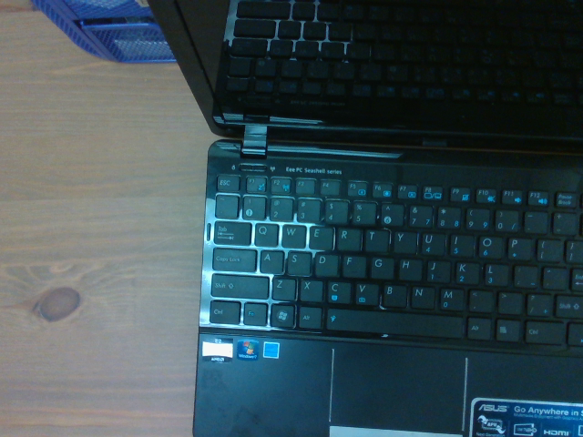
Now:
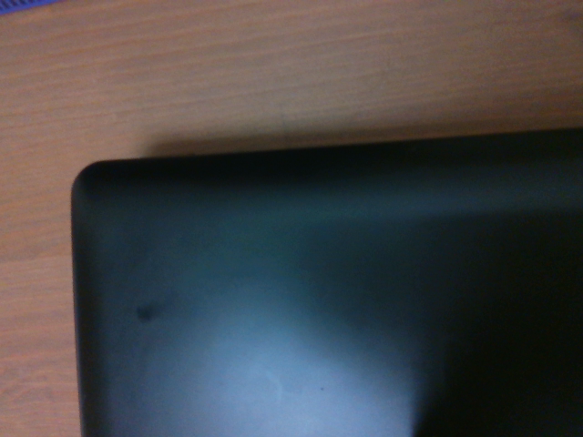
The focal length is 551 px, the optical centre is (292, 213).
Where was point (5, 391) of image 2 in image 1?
[101, 280]
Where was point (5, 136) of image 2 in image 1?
[143, 127]
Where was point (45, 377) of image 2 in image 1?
[133, 271]
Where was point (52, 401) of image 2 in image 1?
[134, 287]
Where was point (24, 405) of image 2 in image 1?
[113, 290]
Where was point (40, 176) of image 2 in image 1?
[160, 151]
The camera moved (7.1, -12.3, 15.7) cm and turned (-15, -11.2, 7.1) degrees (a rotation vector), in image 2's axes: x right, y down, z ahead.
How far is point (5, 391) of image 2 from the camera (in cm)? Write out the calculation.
Match in image 1: (101, 280)
Lens distortion: small
With the camera's turn undone = (101, 280) rotated by (15, 11.2, -7.1) degrees = (216, 151)
Shift in y = 151 - 391 = -240 px
Pixels from centre = 151 - 213 = -62 px
Depth = (focal length × move down - pixels from centre × move ahead) / shift = (551 × (-12.3) - (-62) × 15.7) / (-240) = (-6777.3 - (-973.4)) / (-240) = -5803.9 / (-240) = 24.2 cm
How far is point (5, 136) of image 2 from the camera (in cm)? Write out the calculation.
Match in image 1: (143, 127)
Lens distortion: small
With the camera's turn undone = (143, 127) rotated by (15, 11.2, -7.1) degrees = (229, -11)
Shift in x = 229 - 5 = 224 px
Pixels from centre = 229 - 292 = -63 px
Depth = (focal length × move right - pixels from centre × move ahead) / shift = (551 × 7.1 - (-63) × 15.7) / 224 = (3912.1 - (-989.1)) / 224 = 4901.2 / 224 = 21.9 cm
